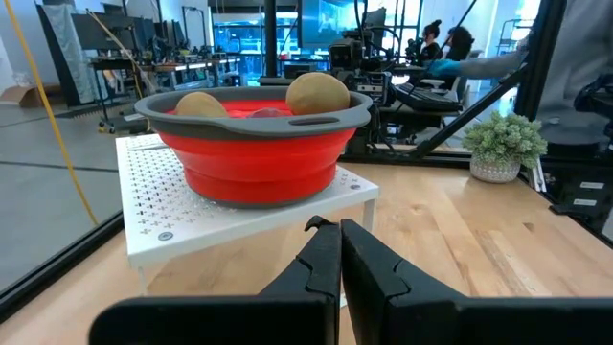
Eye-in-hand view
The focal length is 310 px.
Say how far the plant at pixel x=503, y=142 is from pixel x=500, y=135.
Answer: 0.014 m
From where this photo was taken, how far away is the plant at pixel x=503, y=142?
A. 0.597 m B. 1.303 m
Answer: A. 0.597 m
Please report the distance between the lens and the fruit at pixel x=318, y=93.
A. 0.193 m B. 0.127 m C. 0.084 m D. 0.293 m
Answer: D. 0.293 m
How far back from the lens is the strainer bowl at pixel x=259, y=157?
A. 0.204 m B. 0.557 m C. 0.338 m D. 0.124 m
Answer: A. 0.204 m
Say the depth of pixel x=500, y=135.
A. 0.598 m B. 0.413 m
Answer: A. 0.598 m
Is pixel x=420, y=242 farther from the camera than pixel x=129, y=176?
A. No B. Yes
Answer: B. Yes
